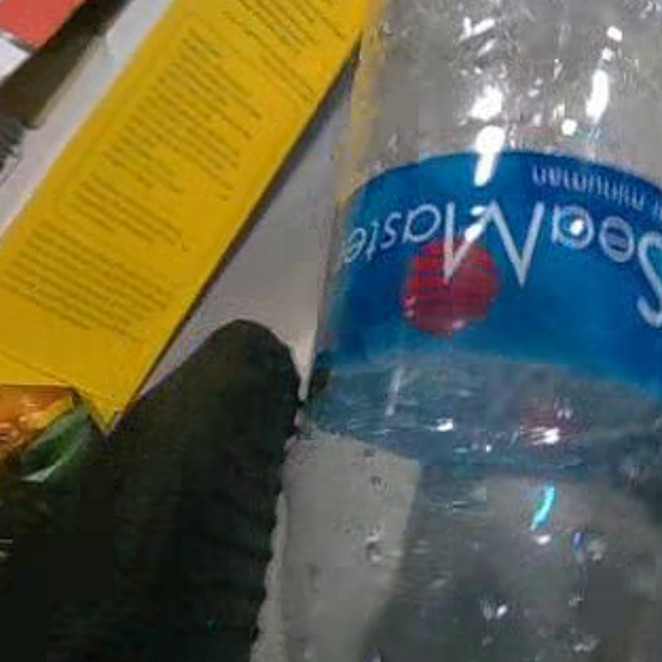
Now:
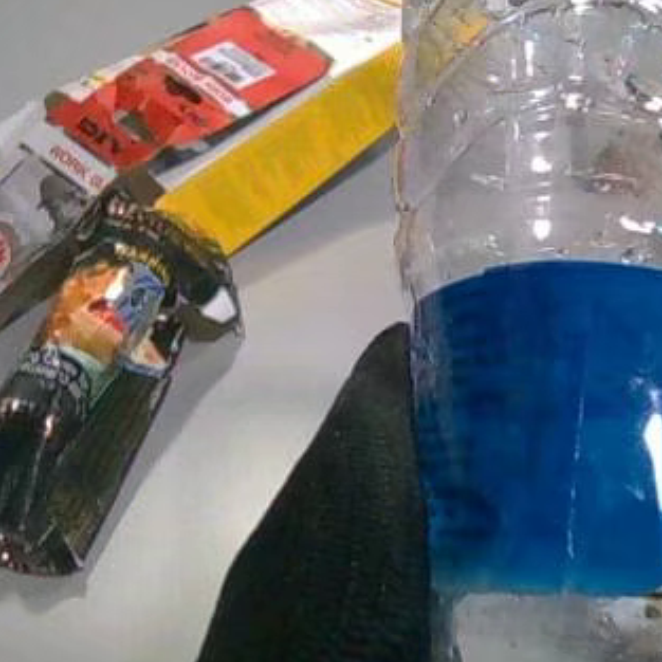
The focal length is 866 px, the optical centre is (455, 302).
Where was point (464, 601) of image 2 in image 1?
moved
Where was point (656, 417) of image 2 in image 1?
moved
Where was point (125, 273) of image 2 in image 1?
out of view
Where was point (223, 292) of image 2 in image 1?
hidden
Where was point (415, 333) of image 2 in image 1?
on the gripper
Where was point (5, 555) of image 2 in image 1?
out of view
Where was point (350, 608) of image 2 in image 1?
on the gripper
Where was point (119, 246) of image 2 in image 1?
out of view
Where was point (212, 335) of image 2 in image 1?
hidden
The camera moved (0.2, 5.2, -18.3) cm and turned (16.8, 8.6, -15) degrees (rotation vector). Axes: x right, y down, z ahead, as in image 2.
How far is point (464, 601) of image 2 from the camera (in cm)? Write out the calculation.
In image 1: it moved, so can't triangulate
Depth ≈ 6.7 cm
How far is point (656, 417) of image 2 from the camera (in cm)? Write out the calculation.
In image 1: it moved, so can't triangulate
Depth ≈ 6.6 cm
